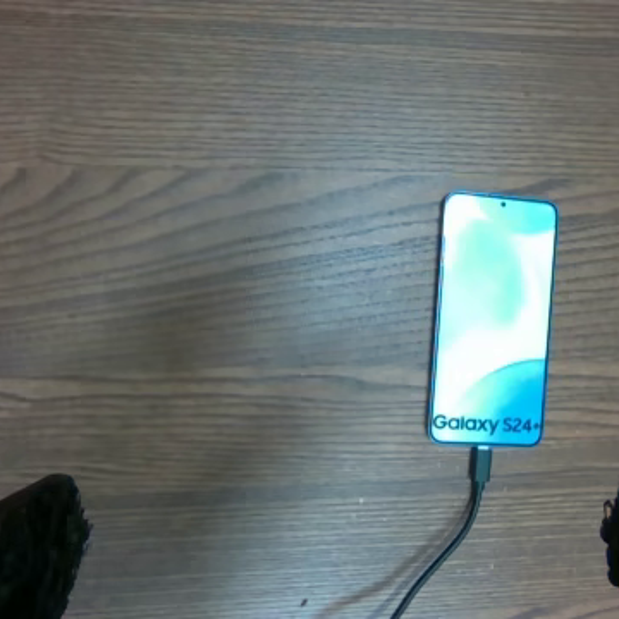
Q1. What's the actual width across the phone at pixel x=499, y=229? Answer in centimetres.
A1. 7.5 cm

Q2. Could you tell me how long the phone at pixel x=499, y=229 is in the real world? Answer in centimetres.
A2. 15.6 cm

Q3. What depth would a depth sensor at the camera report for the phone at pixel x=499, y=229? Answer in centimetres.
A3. 35.2 cm

